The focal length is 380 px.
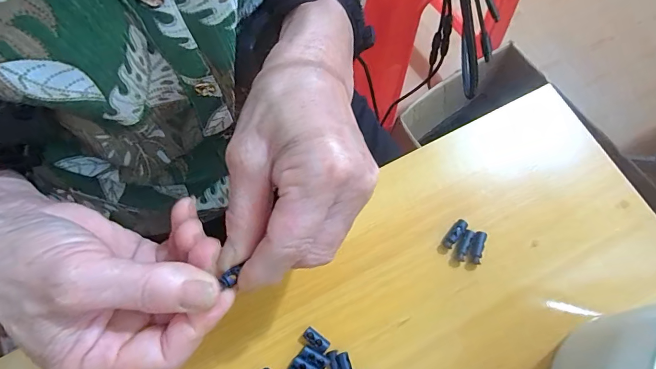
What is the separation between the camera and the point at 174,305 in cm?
17.2

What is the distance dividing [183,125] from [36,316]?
0.15 metres

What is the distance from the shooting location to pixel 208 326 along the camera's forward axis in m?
0.18

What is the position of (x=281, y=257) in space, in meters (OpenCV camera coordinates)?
(-0.020, 0.032, 0.164)

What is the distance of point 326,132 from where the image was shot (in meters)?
0.16

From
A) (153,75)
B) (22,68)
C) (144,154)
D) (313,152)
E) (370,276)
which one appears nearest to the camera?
(313,152)

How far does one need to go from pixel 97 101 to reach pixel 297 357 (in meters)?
0.19

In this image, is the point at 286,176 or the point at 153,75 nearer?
the point at 286,176

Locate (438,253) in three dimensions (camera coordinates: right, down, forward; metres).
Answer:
(0.080, 0.050, 0.272)

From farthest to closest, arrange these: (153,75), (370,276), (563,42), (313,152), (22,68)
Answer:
1. (563,42)
2. (370,276)
3. (153,75)
4. (22,68)
5. (313,152)

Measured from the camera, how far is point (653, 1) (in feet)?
3.19

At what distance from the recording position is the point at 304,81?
0.597 ft

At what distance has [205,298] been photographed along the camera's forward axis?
0.566ft

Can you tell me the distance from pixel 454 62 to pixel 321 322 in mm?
505

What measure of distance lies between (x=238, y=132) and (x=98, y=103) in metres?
0.09

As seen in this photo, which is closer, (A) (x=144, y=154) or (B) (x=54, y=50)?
(B) (x=54, y=50)

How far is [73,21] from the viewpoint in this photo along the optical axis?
17.8cm

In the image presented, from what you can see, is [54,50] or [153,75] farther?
[153,75]

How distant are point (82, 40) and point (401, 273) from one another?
231 millimetres

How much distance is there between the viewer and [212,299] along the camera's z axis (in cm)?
17.3

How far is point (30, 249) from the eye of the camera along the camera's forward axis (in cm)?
16.4

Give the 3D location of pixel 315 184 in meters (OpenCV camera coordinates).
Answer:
(-0.005, 0.000, 0.156)

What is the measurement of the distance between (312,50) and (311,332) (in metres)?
0.18
